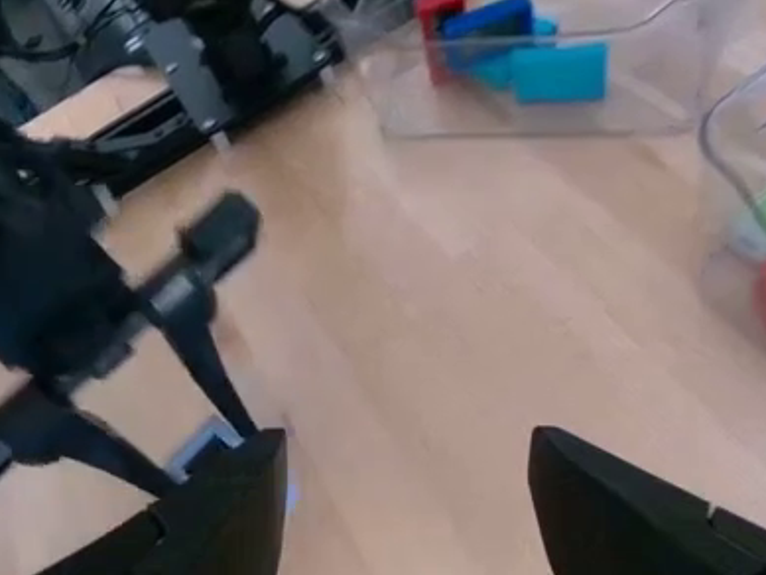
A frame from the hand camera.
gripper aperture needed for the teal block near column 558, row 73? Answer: 1.4 inches
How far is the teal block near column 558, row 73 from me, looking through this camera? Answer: 17.2 inches
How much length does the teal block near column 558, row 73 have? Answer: 2.5 inches
